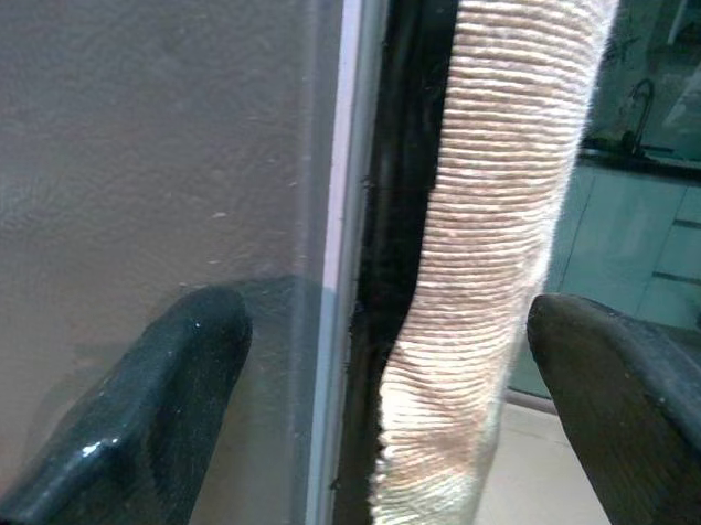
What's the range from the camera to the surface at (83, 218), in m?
Maybe 0.109 m.

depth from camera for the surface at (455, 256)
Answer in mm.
It's roughly 89 mm from the lens.

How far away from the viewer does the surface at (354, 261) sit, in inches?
Approximately 3.7 in.

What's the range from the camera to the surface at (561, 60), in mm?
It's about 76 mm away.

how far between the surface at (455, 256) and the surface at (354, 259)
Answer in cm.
Somewhere around 2.1 cm.

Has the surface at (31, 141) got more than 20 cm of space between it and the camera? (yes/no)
no

